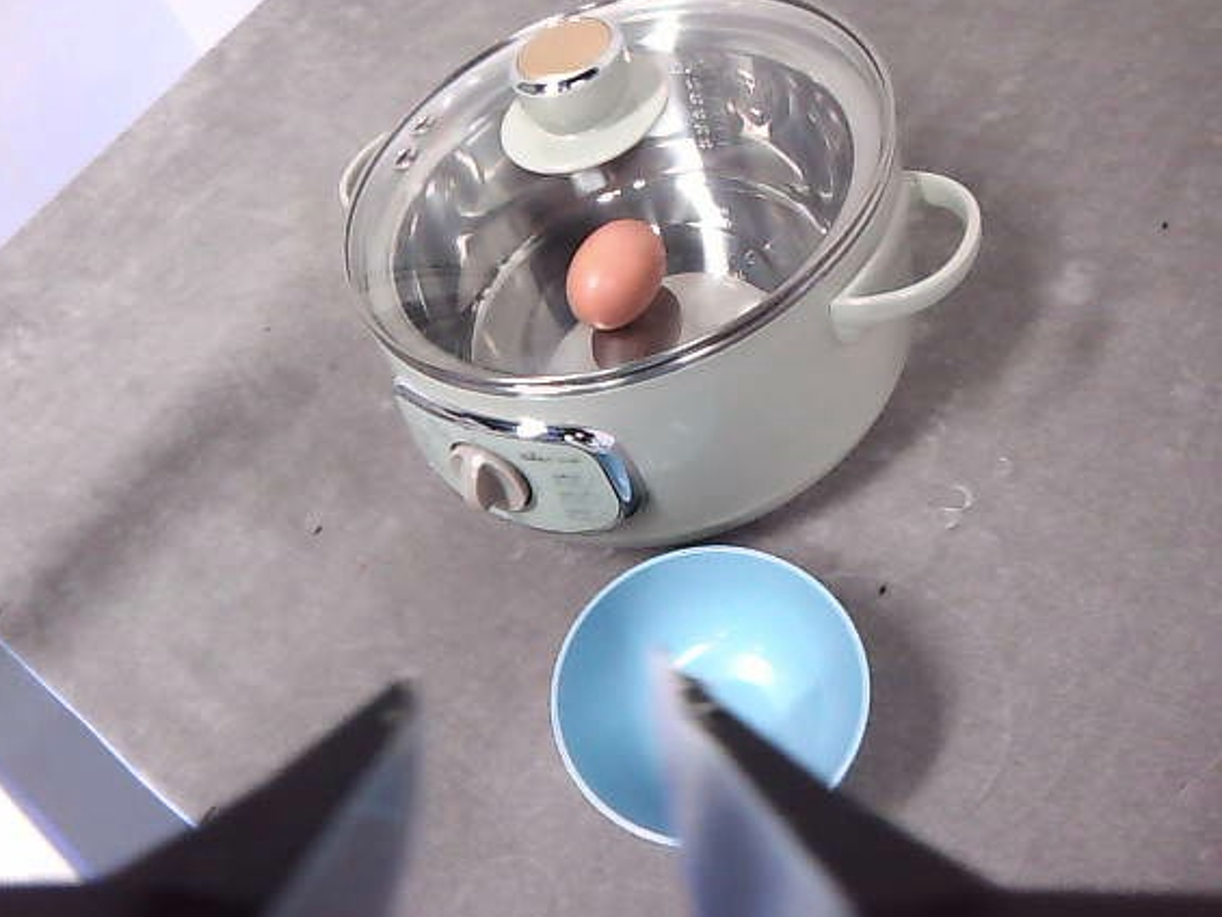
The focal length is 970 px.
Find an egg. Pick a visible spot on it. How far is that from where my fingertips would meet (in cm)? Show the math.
Where the fingertips would meet: pixel (546, 697), depth ≈ 13.4 cm
Egg: pixel (619, 262), depth ≈ 45.4 cm
Ahead = object depth − fingertip depth = 45.4 − 13.4 = 32.0 cm
Right of the fingertips ≈ 3.4 cm
Down from the fingertips ≈ -14.1 cm
Distance = √(ahead² + right² + down²) = √(32.0² + 3.4² + (-14.1)²) = 35.1 cm
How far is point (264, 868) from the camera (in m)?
0.081
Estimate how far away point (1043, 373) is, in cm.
45.2
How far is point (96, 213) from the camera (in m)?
0.799
